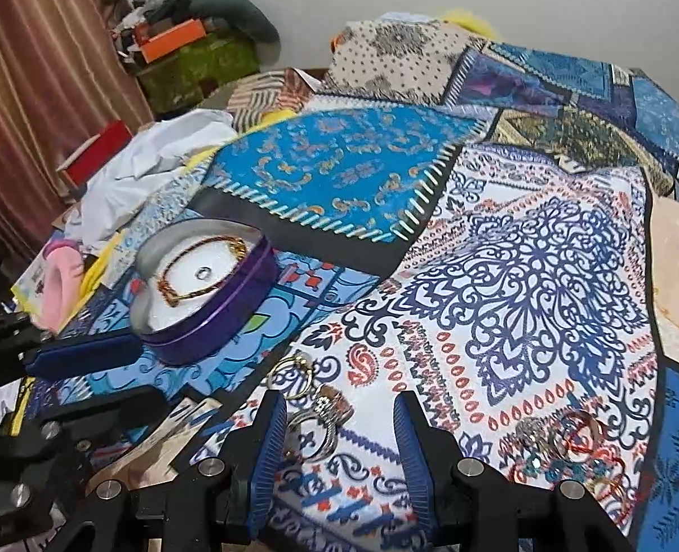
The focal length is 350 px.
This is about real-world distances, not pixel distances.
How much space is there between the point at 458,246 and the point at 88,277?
1.984 ft

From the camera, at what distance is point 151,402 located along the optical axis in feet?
0.365

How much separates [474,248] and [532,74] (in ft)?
1.832

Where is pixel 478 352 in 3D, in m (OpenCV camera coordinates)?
(0.057, 0.030, 0.131)

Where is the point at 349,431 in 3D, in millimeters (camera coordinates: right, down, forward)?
(4, 58, 121)

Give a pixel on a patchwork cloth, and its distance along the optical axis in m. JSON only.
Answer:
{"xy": [515, 259], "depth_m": 0.149}

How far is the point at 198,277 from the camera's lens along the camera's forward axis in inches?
8.30

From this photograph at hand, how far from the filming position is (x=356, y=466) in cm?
10.9

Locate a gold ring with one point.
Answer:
(293, 376)

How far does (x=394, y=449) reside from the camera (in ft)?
0.371

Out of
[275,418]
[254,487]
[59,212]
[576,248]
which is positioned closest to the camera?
[254,487]

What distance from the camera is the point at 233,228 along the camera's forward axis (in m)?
0.226

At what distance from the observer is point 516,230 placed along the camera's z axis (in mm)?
166

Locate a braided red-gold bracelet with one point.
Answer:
[200, 273]

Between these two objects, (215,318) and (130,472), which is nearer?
(130,472)

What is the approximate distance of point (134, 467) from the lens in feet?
0.387

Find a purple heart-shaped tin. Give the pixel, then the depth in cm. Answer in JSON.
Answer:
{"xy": [234, 316], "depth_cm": 19.9}

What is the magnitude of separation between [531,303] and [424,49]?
0.548 metres

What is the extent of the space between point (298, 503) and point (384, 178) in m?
0.236

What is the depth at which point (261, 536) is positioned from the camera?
3.43 inches

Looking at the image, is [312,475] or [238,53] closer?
[312,475]

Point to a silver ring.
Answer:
(316, 431)
